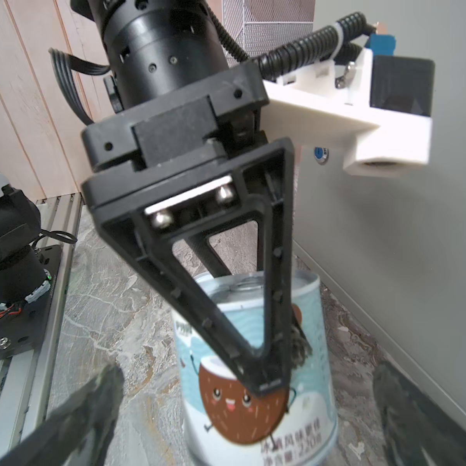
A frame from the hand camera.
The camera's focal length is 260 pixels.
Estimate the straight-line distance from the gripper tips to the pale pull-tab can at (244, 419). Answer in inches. Roughly 0.6 inches
